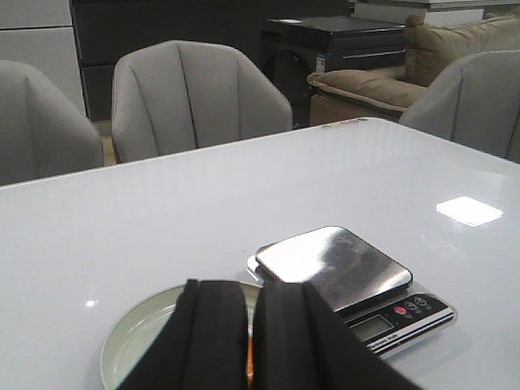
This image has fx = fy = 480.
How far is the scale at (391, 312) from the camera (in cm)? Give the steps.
Real size ≈ 20.1 cm
Edges: (279, 241), (431, 334)
Apparent size = √((431 − 279)² + (334 − 241)²) = 178 px
Depth = focal length × real size ÷ apparent size = 480 × 20.1 ÷ 178 = 54.2 cm
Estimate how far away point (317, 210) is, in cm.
75.6
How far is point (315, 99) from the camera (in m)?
2.09
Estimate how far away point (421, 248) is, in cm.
65.8
